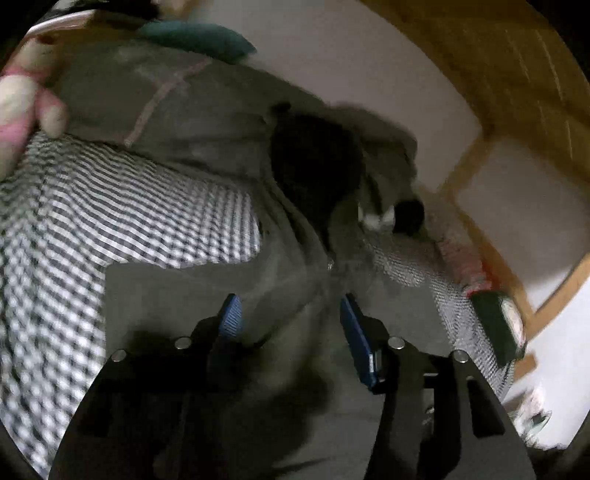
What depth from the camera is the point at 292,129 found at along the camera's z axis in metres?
0.336

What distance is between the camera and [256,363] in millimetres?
186

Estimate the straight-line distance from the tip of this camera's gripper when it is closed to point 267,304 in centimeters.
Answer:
11.1

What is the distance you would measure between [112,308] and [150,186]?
0.686 feet

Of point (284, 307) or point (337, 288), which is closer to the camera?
point (284, 307)

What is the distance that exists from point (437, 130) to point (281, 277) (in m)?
1.430

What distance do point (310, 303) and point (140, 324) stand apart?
0.644 ft

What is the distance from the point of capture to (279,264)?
27.7cm

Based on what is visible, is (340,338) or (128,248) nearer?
(128,248)

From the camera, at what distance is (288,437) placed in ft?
0.480

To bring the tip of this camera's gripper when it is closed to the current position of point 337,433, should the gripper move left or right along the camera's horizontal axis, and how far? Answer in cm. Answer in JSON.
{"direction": "right", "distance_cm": 4.9}

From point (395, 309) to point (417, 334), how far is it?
75mm

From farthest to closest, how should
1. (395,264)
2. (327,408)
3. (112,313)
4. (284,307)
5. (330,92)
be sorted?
1. (330,92)
2. (395,264)
3. (284,307)
4. (327,408)
5. (112,313)

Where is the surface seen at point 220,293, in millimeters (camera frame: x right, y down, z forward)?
(-68, 45, 208)

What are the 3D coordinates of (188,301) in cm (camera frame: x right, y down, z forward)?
(-9.2, 5.0, 18.5)

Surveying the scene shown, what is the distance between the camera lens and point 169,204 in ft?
0.920

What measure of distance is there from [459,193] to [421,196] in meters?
0.419

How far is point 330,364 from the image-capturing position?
0.228 metres

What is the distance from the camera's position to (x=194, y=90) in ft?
1.152

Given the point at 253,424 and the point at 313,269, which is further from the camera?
the point at 313,269

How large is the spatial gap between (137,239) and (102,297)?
8.8 cm

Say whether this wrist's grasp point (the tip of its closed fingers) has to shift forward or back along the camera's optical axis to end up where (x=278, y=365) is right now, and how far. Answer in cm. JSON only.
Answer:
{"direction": "forward", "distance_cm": 6.6}

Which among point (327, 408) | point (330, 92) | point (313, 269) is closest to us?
point (327, 408)

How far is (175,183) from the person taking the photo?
1.056 ft

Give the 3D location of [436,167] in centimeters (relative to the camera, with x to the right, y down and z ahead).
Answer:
(98.8, -53.7, 122.8)

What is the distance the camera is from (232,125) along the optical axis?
37.4cm

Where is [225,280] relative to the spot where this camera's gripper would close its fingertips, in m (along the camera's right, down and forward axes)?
(-0.066, 0.000, 0.089)
